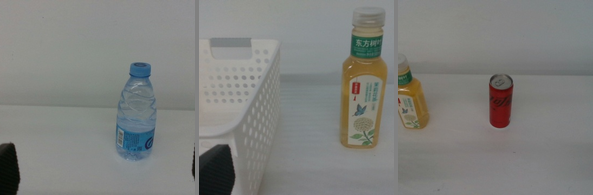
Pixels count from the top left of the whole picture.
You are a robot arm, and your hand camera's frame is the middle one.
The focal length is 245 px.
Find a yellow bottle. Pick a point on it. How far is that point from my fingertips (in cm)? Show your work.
Where the fingertips would meet: pixel (329, 157), depth ≈ 11.9 cm
Yellow bottle: pixel (363, 81), depth ≈ 31.6 cm
Ahead = object depth − fingertip depth = 31.6 − 11.9 = 19.7 cm
Right of the fingertips ≈ 5.0 cm
Down from the fingertips ≈ -5.1 cm
Straight-line distance = √(ahead² + right² + down²) = √(19.7² + 5.0² + (-5.1)²) = 21.0 cm
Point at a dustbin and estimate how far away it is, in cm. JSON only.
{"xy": [216, 113], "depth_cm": 47.1}
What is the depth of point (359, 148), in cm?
38.4
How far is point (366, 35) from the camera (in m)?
0.295
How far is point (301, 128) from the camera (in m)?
0.460
